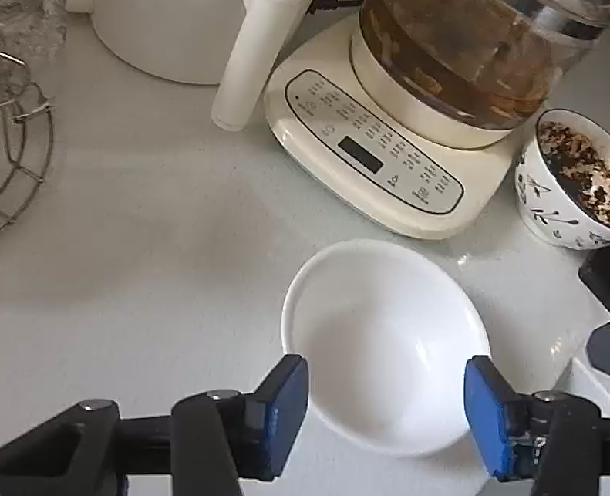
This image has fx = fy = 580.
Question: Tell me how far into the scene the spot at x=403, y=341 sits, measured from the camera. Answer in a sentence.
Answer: In camera coordinates, the spot at x=403, y=341 has a depth of 33.4cm.

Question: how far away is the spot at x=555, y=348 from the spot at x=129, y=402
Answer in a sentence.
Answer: As the crow flies, the spot at x=129, y=402 to the spot at x=555, y=348 is 28.9cm.

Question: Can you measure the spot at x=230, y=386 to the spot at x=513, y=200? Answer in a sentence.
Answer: A string stretched from the spot at x=230, y=386 to the spot at x=513, y=200 would measure 28.0cm.

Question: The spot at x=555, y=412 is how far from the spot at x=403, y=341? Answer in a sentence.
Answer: Going straight from the spot at x=403, y=341 to the spot at x=555, y=412 covers 24.0cm.

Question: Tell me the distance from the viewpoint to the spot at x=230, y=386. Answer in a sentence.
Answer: In this image, the depth of the spot at x=230, y=386 is roughly 29.5cm.

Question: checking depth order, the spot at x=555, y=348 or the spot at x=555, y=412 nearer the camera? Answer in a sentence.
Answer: Of the spot at x=555, y=348 and the spot at x=555, y=412, the one in front from the camera's view is the spot at x=555, y=412.

